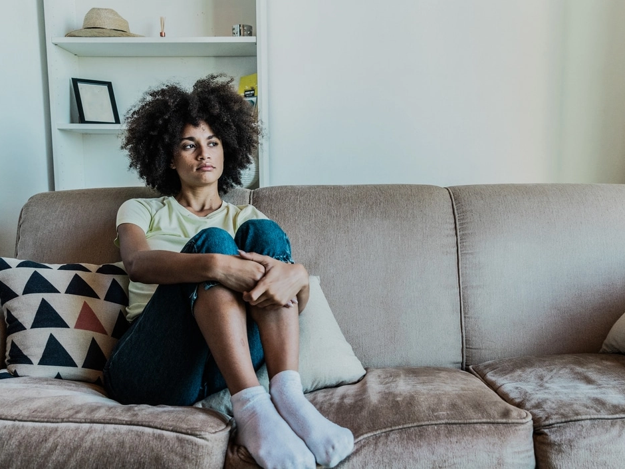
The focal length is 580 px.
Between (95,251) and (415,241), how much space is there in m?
0.88

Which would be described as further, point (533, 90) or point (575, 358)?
point (533, 90)

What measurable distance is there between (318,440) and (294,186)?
90 cm

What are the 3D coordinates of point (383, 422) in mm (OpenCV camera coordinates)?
(129, 340, 1054)

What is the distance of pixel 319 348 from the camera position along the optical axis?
131 cm

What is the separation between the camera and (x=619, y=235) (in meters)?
1.61

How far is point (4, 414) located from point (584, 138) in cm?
238

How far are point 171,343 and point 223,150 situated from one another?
0.76m

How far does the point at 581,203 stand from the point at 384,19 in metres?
1.21

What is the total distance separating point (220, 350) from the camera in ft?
3.55

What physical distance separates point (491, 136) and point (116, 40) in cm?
156

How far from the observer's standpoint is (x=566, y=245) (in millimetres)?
1596

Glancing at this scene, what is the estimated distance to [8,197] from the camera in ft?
6.53

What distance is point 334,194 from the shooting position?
5.41 feet

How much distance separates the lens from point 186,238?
1.50 m

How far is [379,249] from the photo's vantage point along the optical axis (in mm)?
1571

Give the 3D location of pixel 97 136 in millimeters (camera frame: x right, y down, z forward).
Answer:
(-904, -413, 2456)

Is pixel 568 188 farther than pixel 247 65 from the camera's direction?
No

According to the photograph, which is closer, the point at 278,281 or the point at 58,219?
the point at 278,281

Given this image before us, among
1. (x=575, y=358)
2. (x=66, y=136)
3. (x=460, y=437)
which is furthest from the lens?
(x=66, y=136)

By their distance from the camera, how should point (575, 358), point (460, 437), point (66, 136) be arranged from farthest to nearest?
point (66, 136)
point (575, 358)
point (460, 437)

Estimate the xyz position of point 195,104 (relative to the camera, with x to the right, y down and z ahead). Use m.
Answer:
(-0.32, -0.36, 1.60)

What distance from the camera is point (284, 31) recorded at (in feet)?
8.01
